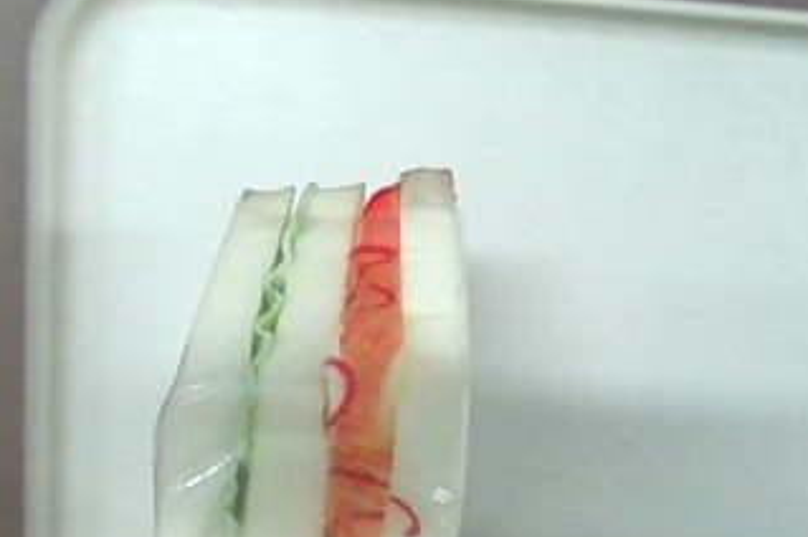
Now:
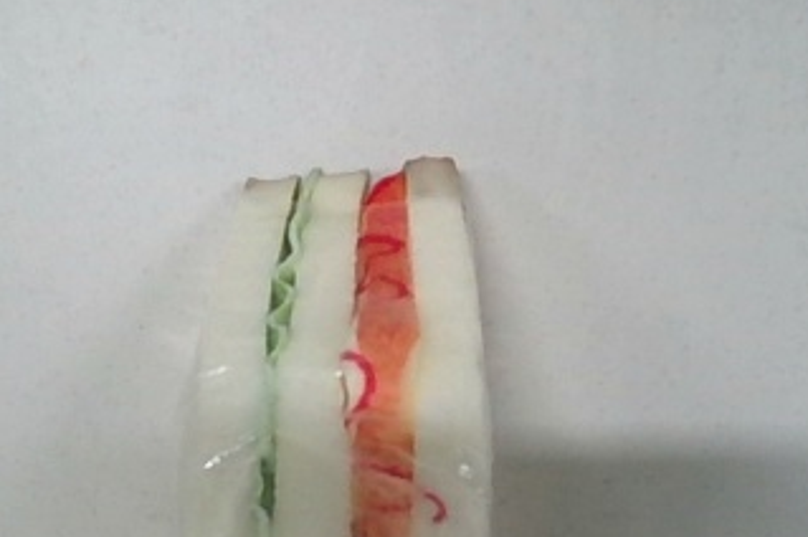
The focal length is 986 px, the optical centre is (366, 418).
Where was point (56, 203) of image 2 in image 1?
hidden
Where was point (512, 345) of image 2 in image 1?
[570, 319]
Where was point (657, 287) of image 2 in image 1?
[674, 285]
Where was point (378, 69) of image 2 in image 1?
[492, 117]
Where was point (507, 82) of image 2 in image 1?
[582, 133]
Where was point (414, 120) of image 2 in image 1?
[514, 155]
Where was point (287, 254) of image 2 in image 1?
moved
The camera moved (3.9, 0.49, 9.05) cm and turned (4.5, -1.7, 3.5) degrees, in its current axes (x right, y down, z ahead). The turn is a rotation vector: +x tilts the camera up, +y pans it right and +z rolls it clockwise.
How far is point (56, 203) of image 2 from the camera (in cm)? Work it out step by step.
Same point in image 1: hidden, so can't triangulate
Estimated depth ≈ 21.5 cm
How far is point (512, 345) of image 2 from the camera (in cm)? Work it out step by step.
Same point in image 1: (570, 319)
Lens distortion: small
Without the rotation = (570, 319) rotated by (-4.5, 1.7, -3.5) degrees = (595, 383)
Parallax in x = 595 - 512 = 83 px
Pixels from centre = 595 - 366 = 229 px
Depth = (focal length · move right - pixels from centre · move ahead) / parallax = (986 · 3.9 - 229 · 9.05) / 83 = (3845.4 - 2072.45) / 83 = 1772.95 / 83 = 21.4 cm
